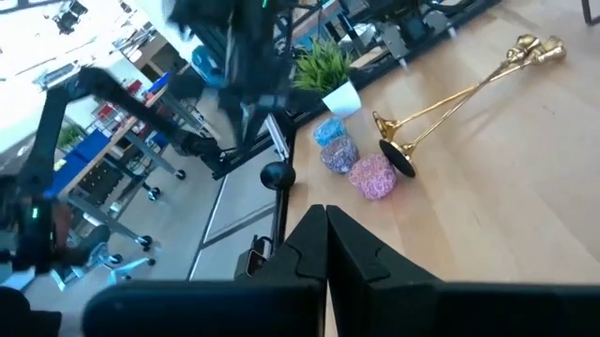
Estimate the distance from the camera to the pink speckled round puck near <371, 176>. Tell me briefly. Depth: 40.8 centimeters.
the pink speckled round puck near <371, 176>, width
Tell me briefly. 6.1 centimeters
